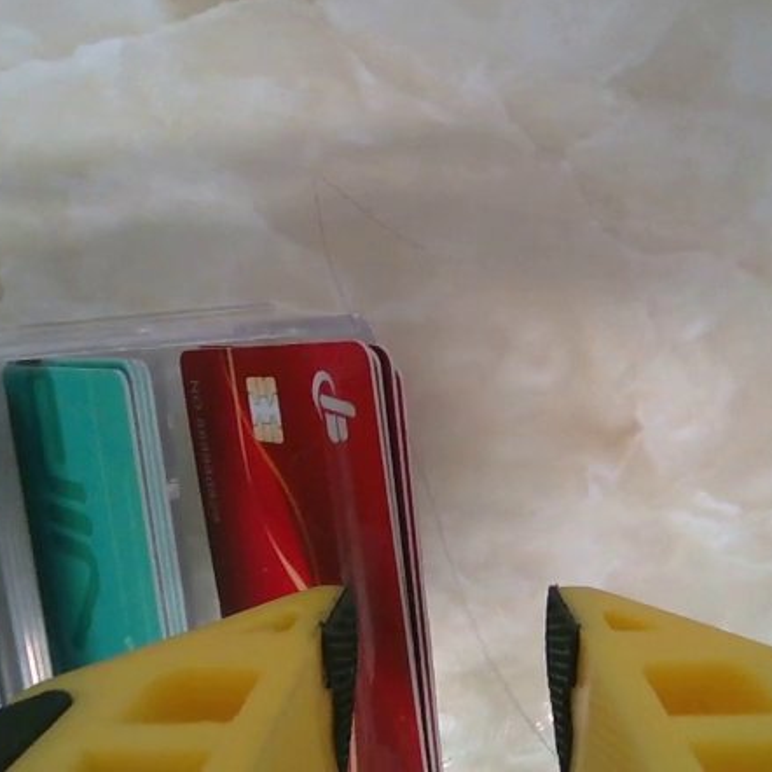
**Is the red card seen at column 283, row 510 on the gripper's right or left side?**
left

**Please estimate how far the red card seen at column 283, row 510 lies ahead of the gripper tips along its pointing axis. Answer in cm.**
1.6

